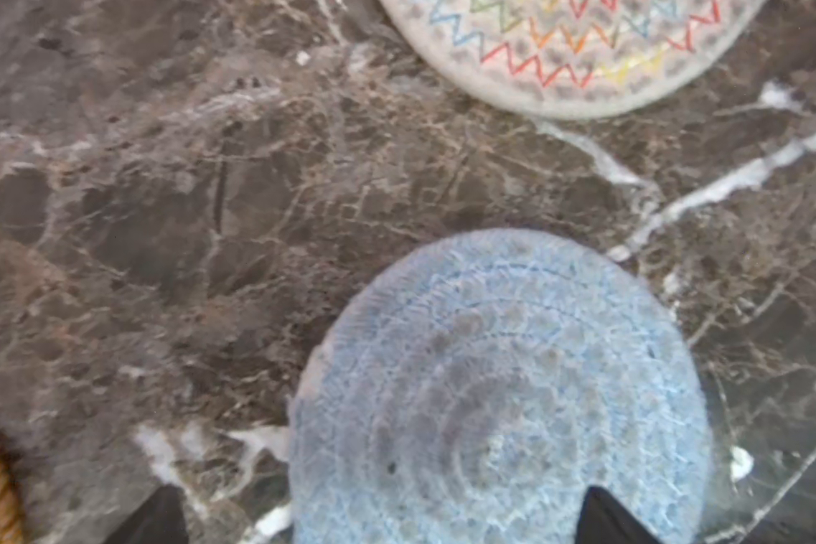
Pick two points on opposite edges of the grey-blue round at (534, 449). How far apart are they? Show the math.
Actual size ~ 10.4 cm
Edge pixels: (293, 449), (710, 449)
Apparent size = 710 - 293 = 417 px
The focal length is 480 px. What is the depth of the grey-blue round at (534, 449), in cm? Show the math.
Distance from the camera = focal length * actual size / apparent size = 480 * 10.4 / 417 = 12.0 cm
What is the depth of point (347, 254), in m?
0.121
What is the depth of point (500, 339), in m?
0.118
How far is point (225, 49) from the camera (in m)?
0.119
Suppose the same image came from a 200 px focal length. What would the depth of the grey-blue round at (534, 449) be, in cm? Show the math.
Distance from the camera = focal length * actual size / apparent size = 200 * 10.4 / 417 = 5.0 cm
